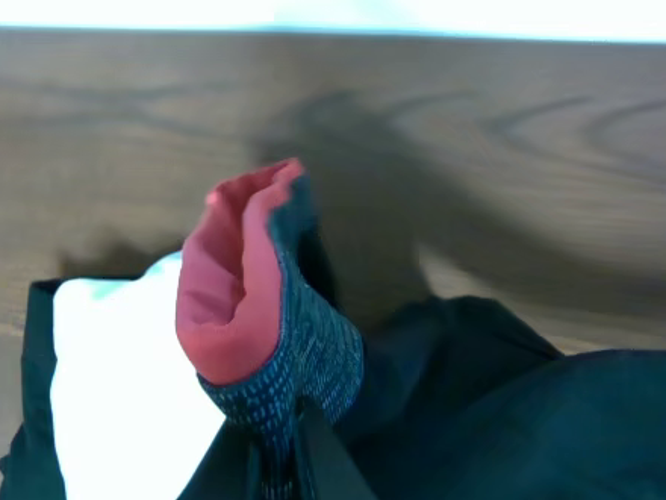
The range from the camera to the spot at pixel (588, 137) is 51 centimeters.
In this photo, of the spot at pixel (329, 105) and the spot at pixel (99, 487), the one closer to the camera is the spot at pixel (99, 487).
The real-world distance between the spot at pixel (550, 167) and the spot at pixel (218, 28) is approximately 38 centimeters.
Straight-line distance, the spot at pixel (588, 137) to the spot at pixel (99, 487): 54 centimeters.
The distance between the lens and the spot at pixel (591, 226) is 50 centimeters.
Measured point to point, the spot at pixel (591, 226) and the spot at pixel (329, 105) are 28 centimeters apart.
